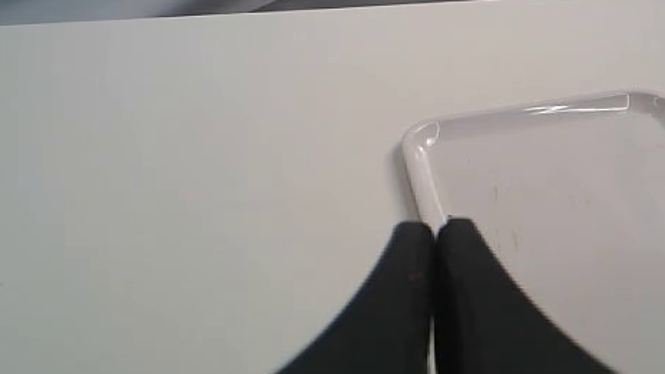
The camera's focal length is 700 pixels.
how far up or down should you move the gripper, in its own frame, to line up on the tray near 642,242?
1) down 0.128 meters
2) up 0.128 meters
1

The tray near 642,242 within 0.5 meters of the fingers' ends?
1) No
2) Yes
2

